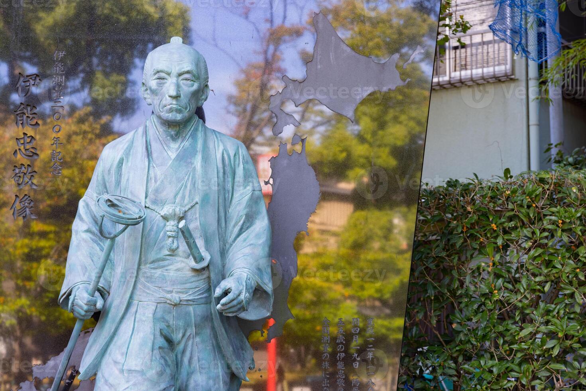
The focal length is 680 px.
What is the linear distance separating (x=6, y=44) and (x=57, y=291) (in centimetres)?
197

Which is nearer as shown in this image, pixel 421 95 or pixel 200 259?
pixel 200 259

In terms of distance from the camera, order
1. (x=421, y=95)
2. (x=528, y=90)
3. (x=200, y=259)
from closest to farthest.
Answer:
(x=200, y=259) < (x=421, y=95) < (x=528, y=90)

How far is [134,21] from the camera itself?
17.3 ft

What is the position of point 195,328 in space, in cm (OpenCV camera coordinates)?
(-57, 77, 393)

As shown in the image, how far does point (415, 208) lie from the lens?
504cm

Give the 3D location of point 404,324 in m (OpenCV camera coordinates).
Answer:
(0.84, 0.97, 5.08)

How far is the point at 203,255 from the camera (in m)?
3.94

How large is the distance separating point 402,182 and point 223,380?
78.4 inches

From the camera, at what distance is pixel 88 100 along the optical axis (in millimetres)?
5246

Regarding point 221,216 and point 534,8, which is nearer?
point 221,216

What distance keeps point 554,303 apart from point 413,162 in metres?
1.47

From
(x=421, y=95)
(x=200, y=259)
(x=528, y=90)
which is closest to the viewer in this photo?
(x=200, y=259)

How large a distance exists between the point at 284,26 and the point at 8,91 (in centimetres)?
220

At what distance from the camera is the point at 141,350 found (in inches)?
149

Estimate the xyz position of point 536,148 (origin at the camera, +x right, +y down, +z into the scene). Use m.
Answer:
(2.91, -0.56, 8.10)

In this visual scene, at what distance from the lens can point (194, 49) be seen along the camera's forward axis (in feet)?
13.7

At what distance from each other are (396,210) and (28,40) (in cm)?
315

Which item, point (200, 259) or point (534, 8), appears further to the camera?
point (534, 8)

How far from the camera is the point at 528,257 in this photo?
5094mm

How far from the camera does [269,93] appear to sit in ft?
16.9

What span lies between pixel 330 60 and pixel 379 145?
0.74 meters

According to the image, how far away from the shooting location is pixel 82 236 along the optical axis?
4.10 m
